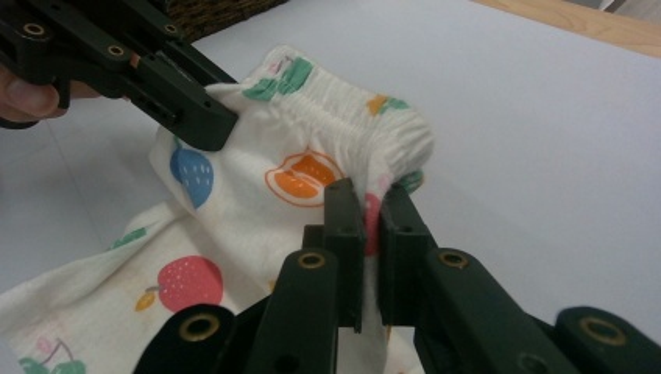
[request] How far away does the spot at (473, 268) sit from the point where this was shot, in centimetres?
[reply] 6.7 centimetres
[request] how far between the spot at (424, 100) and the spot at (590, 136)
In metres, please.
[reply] 0.110 metres
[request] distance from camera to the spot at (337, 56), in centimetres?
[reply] 30.7 centimetres
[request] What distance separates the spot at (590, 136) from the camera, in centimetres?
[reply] 22.1 centimetres
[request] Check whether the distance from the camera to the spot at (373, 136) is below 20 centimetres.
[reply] Yep
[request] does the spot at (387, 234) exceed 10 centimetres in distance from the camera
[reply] Nope
